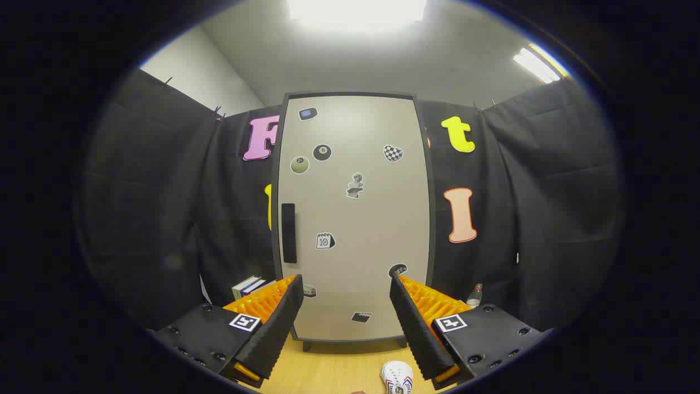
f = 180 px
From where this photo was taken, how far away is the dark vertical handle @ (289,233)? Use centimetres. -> I'd estimate 39.5 cm.
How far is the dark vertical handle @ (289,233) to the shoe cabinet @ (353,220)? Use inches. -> 5.9 in or so.
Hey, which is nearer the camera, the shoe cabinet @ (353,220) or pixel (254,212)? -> the shoe cabinet @ (353,220)
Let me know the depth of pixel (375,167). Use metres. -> About 0.427 m.
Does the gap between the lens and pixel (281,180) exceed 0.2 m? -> yes
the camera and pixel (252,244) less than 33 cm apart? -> no
